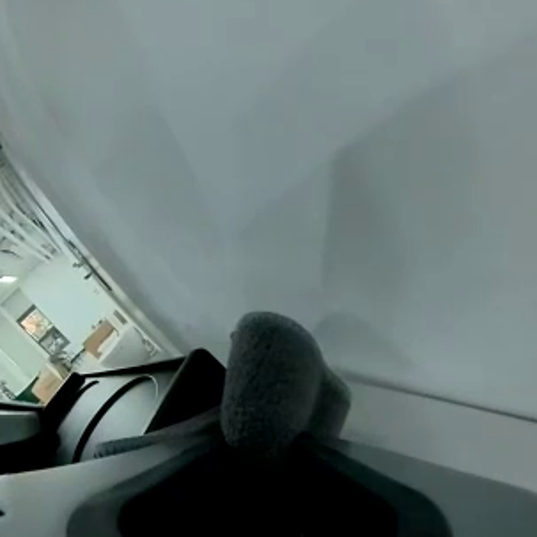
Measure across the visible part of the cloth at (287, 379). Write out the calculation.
Real size ≈ 5.0 cm
Edges: (282, 451), (292, 322)
Size in the image = √((292 - 282)² + (451 - 322)²) = 129 px
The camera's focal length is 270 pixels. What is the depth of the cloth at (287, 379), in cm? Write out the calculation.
Distance from the camera = focal length × real size / size in the image = 270 × 5.0 / 129 = 10.5 cm
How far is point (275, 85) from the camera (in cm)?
8.3
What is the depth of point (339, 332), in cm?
17.6
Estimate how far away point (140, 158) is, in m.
0.177
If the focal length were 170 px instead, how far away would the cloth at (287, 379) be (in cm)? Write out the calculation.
Distance from the camera = focal length × real size / size in the image = 170 × 5.0 / 129 = 6.6 cm
